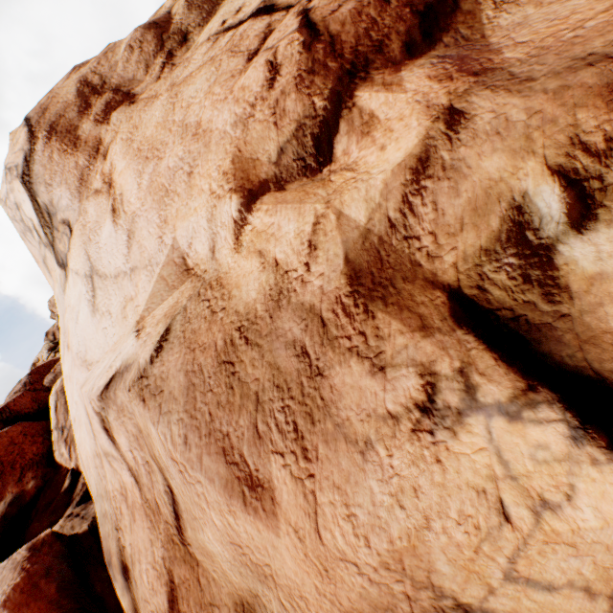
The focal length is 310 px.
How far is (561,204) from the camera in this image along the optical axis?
2096mm

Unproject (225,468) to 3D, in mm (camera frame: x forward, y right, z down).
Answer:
(2629, -694, 1392)

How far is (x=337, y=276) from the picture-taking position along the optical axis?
2604mm

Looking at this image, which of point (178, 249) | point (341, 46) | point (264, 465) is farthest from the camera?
point (178, 249)

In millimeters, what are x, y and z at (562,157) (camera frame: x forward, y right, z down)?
(2045, 1709, -994)

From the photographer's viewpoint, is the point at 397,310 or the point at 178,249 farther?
the point at 178,249

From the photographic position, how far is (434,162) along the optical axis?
2.36m

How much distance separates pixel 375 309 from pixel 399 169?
1155 millimetres

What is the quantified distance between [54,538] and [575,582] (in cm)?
755

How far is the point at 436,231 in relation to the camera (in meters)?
2.42

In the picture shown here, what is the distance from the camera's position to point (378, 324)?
2342 millimetres

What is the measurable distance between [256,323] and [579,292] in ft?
7.94

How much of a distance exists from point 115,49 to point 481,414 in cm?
1067

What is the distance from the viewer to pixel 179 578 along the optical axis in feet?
10.6

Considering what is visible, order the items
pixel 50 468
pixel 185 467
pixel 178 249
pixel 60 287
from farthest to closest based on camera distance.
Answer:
pixel 50 468, pixel 60 287, pixel 178 249, pixel 185 467

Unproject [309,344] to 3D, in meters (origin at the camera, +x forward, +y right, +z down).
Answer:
(2.55, 0.03, 0.32)

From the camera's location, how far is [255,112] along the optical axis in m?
3.58

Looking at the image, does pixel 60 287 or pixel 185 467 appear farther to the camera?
pixel 60 287

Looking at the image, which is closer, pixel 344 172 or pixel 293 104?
pixel 344 172

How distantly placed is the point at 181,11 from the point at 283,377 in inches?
350

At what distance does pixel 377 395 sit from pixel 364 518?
0.82 m

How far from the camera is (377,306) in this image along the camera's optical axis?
2393 mm

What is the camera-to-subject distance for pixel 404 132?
2.62 meters
